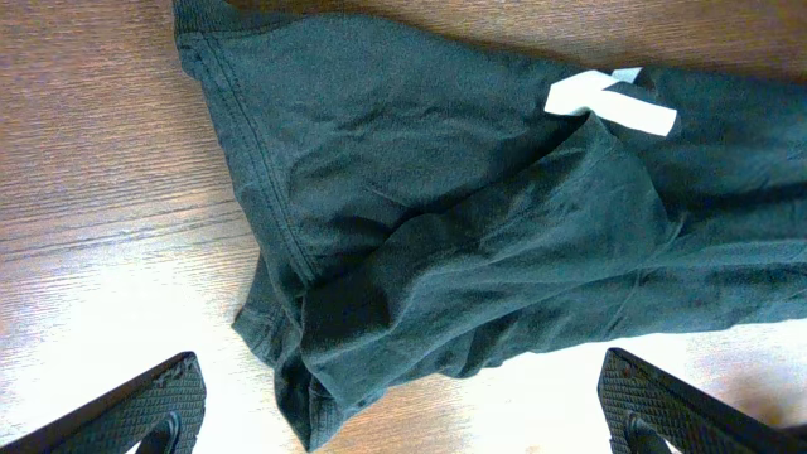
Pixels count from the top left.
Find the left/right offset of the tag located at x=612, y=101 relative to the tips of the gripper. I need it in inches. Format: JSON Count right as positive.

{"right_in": 4.3}

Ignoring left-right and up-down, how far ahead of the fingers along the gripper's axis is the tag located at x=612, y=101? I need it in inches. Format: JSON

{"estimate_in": 5.8}

